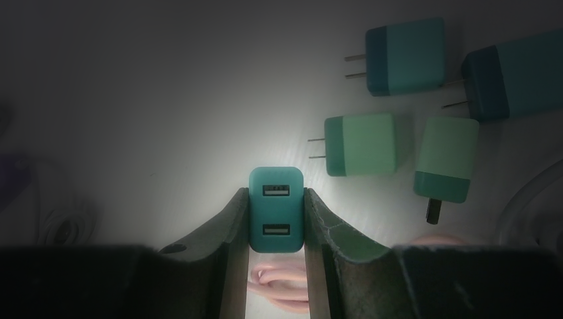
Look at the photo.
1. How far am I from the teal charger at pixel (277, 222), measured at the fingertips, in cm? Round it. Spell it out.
two centimetres
